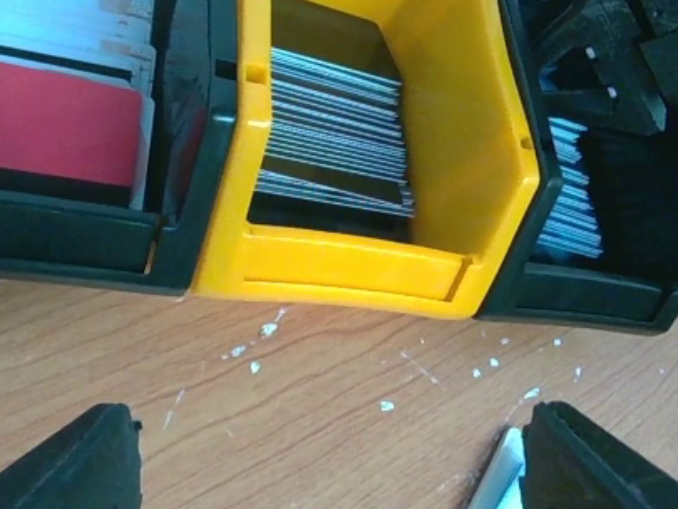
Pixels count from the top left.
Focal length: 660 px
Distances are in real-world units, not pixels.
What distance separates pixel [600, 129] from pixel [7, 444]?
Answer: 32.1 centimeters.
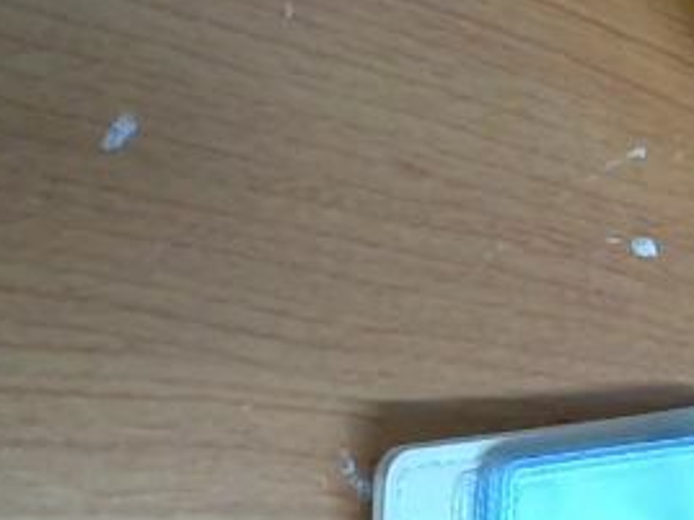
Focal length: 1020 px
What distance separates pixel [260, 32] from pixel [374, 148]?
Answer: 2.7 centimeters.
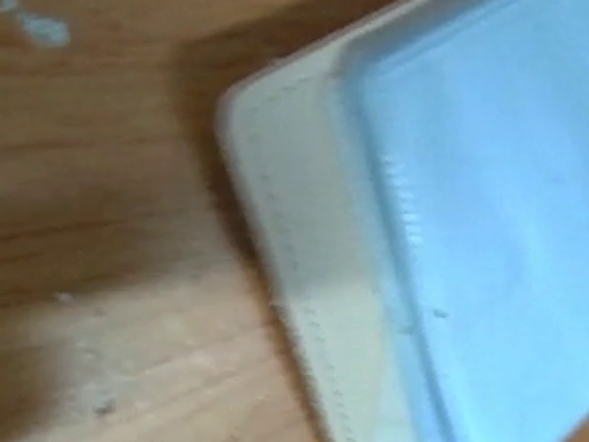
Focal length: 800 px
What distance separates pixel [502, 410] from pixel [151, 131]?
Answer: 8.7 centimeters.
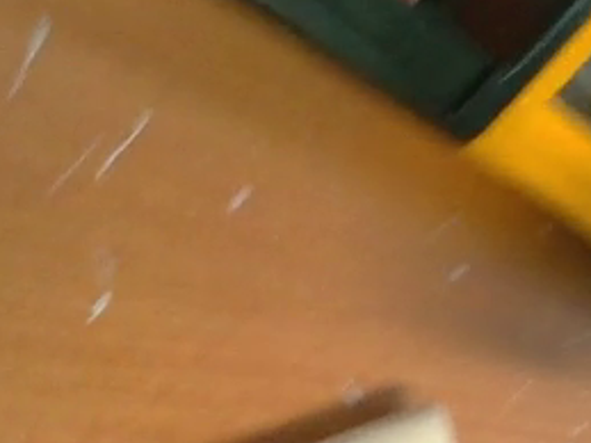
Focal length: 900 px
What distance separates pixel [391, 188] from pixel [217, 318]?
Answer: 8.7 centimeters.
